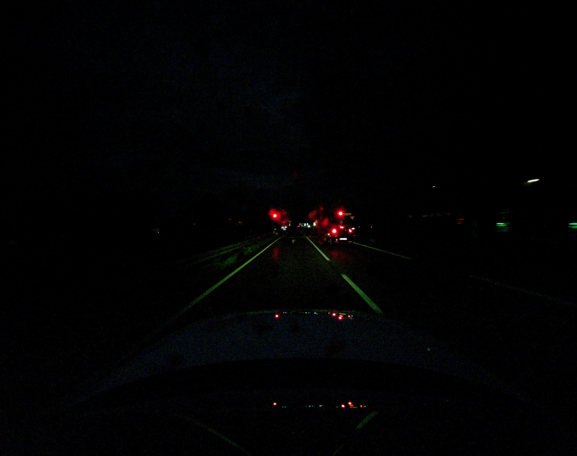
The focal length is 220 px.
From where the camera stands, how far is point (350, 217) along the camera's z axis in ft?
114

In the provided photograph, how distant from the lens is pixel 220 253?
8.73m

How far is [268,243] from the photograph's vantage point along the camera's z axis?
18335 millimetres

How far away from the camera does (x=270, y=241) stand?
69.5 ft

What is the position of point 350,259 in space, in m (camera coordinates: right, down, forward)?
(2.60, 1.43, 9.70)

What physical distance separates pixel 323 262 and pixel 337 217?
88.2 feet

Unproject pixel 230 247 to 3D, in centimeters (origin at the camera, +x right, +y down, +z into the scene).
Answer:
(-298, 97, 1040)

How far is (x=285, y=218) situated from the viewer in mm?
60103

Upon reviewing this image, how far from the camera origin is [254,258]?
10.5 meters

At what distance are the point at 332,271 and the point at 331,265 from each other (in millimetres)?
1066

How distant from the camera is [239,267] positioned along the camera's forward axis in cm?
806

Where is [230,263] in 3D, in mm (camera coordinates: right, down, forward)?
(-2389, 1389, 8367)

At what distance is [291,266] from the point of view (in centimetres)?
809

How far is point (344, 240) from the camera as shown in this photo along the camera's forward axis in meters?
15.3
